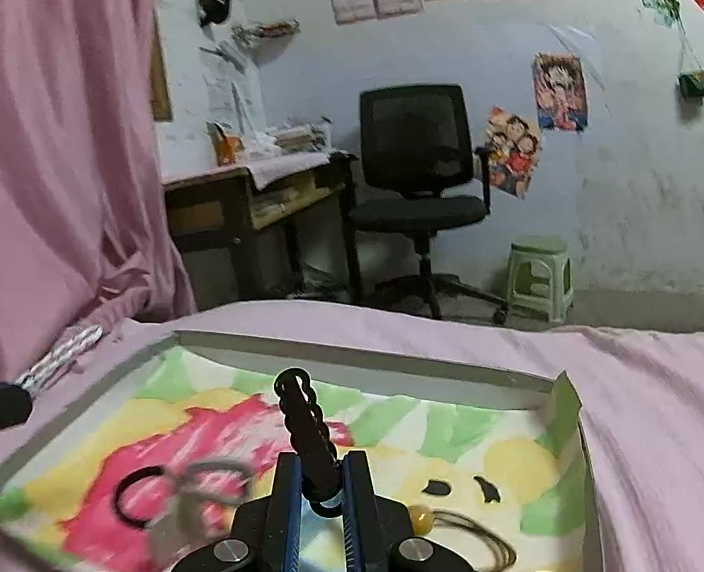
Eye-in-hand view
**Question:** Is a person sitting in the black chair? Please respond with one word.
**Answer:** No

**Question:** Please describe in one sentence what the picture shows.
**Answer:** The picture shows a gripper holding a black object above a shallow, colourfully painted tray on a pink cloth, with a desk, an office chair and a small stool in the background.

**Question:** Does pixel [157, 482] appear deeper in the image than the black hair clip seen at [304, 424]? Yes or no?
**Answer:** yes

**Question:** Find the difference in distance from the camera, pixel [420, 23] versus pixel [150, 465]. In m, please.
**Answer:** Pixel [420, 23] is farther by 1.490 m.

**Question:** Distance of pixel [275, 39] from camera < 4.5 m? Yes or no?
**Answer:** yes

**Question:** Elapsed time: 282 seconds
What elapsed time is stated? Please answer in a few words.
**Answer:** 282 seconds

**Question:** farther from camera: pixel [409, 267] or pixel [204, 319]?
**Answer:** pixel [409, 267]

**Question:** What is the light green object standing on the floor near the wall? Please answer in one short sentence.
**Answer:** It is a small stool.

